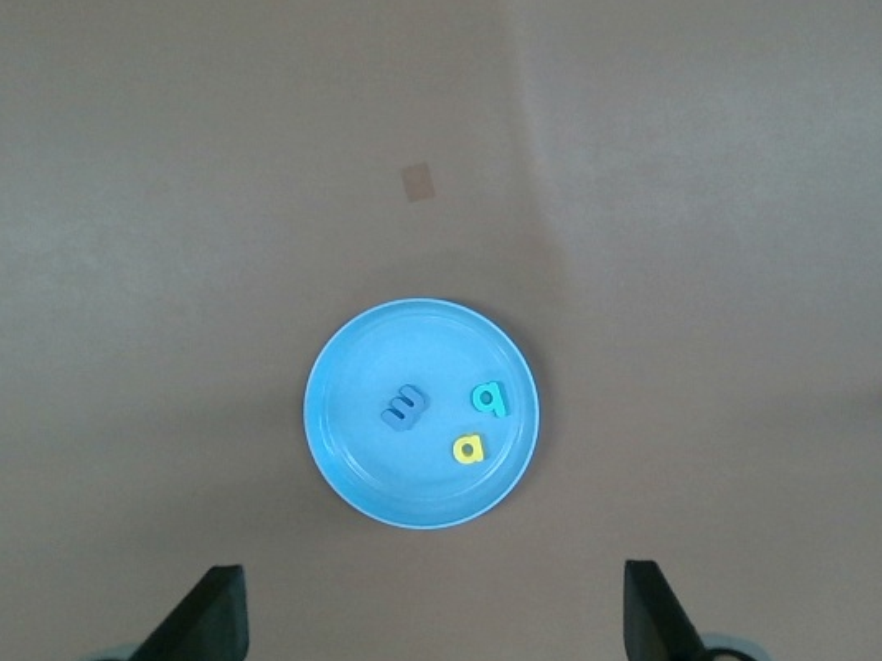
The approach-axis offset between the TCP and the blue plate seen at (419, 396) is 15.3 in.
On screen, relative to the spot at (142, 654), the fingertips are higher.
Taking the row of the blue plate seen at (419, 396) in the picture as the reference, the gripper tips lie below it.
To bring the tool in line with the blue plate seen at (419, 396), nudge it left.
